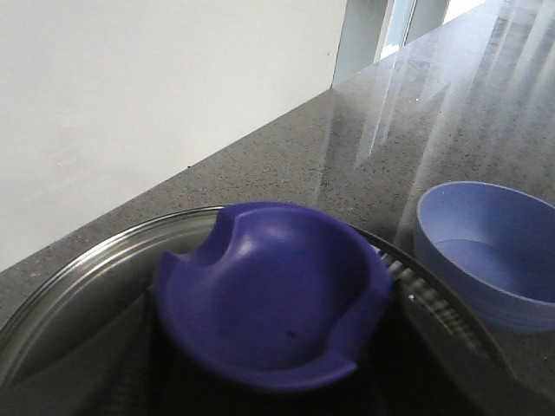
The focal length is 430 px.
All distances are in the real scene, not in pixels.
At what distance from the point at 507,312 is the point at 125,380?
0.288 metres

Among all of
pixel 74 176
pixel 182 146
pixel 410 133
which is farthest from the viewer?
pixel 410 133

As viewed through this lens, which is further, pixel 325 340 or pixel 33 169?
pixel 33 169

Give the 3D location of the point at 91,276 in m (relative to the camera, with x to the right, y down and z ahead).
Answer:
(-0.075, 0.035, 0.174)

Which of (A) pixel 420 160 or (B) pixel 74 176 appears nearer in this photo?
(B) pixel 74 176

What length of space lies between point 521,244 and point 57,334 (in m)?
0.388

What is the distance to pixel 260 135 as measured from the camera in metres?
0.571

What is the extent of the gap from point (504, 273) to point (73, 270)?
0.360 meters

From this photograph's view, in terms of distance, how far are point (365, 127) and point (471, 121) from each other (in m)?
0.189

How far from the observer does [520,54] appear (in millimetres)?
1028

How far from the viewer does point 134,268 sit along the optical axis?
0.604 feet

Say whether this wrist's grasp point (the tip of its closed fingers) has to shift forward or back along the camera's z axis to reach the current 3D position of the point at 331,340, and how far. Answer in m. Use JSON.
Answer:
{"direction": "back", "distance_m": 0.018}

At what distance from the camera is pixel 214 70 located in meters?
0.468

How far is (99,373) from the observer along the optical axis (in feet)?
0.268

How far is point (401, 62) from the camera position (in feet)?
2.914

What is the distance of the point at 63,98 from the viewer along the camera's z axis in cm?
33.1

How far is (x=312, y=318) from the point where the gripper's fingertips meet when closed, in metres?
0.010

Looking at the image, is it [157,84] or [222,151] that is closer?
[157,84]

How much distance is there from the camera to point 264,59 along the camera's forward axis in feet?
1.773

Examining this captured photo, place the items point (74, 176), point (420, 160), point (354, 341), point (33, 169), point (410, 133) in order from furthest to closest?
point (410, 133)
point (420, 160)
point (74, 176)
point (33, 169)
point (354, 341)

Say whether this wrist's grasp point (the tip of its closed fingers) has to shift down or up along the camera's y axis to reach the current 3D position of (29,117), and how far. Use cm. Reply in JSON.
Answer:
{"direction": "up", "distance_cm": 8.6}

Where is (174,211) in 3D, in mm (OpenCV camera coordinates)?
(-102, 20, 424)

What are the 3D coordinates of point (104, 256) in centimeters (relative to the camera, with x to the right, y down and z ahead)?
(-7.4, 2.8, 18.3)

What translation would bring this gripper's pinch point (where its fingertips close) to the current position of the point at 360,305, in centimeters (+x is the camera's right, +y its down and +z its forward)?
(2.1, -0.4, -1.0)

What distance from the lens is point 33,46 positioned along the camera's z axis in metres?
0.298

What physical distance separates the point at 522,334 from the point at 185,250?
0.297m

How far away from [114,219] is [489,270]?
1.140ft
